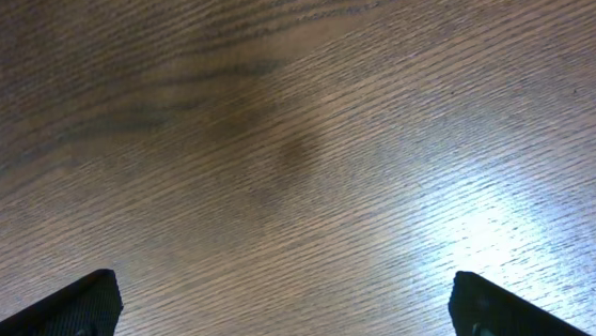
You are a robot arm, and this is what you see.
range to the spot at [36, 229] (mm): 155
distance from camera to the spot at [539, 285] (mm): 162
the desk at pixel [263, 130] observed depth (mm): 146
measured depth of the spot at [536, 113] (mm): 146
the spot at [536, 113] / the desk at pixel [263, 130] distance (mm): 113
